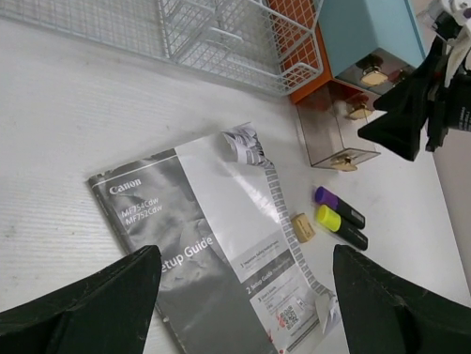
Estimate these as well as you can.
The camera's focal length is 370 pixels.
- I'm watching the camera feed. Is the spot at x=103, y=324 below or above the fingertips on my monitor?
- below
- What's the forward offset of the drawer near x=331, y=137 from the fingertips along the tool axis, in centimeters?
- approximately 34.9 centimeters
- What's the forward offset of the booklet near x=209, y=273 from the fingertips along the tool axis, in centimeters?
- approximately 9.6 centimeters
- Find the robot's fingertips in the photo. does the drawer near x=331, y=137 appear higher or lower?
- higher
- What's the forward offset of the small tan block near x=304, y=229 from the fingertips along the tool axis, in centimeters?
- approximately 19.3 centimeters
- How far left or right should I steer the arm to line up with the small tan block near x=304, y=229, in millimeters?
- 64 millimeters right
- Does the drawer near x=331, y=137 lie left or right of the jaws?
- right
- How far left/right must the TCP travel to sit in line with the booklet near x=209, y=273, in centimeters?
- 4.1 centimeters left
